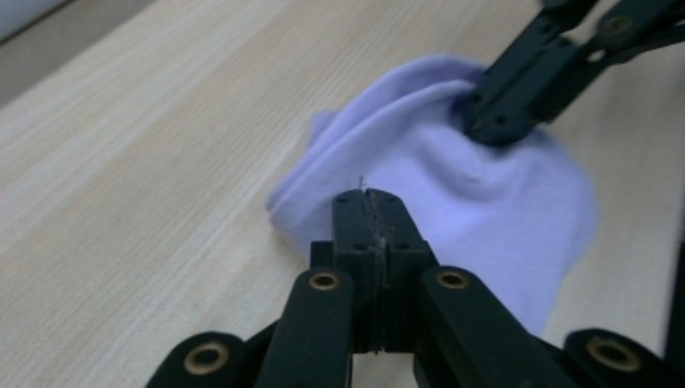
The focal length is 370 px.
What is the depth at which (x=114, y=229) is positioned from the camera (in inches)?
4.83

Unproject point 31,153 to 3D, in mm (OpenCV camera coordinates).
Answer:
(-114, -15, 134)

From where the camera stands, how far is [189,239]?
123 millimetres

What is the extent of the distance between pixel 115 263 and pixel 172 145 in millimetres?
48

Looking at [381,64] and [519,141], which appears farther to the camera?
[381,64]

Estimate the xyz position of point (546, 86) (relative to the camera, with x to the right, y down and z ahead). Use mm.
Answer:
(61, -32, 111)

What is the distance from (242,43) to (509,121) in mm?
120

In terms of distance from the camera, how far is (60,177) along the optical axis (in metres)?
0.130

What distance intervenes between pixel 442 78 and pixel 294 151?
0.196ft

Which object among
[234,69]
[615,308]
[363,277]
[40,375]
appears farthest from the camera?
[234,69]

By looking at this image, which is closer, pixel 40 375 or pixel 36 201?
pixel 40 375

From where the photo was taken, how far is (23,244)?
0.118 metres

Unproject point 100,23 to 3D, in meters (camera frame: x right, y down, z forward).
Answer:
(-0.112, -0.079, 0.169)

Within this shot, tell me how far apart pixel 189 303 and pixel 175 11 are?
0.141 m

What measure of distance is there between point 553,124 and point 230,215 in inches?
5.44

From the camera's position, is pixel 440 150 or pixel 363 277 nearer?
pixel 363 277

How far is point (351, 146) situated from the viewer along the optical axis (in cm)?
10.6

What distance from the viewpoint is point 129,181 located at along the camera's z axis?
5.18 inches

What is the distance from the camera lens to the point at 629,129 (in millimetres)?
163

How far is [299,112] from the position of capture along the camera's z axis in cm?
15.3

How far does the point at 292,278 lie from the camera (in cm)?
11.9

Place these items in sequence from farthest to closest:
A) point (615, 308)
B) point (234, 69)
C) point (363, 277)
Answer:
point (234, 69) → point (615, 308) → point (363, 277)

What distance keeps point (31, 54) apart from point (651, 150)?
0.267 m
